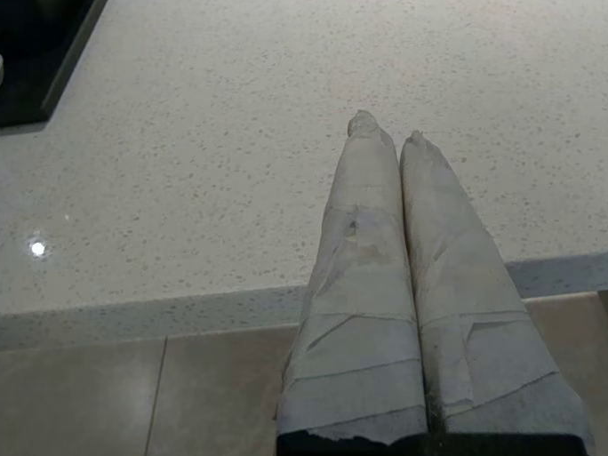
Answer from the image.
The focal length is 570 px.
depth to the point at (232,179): 40.3 cm
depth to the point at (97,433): 120.9 cm
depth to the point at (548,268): 32.8 cm
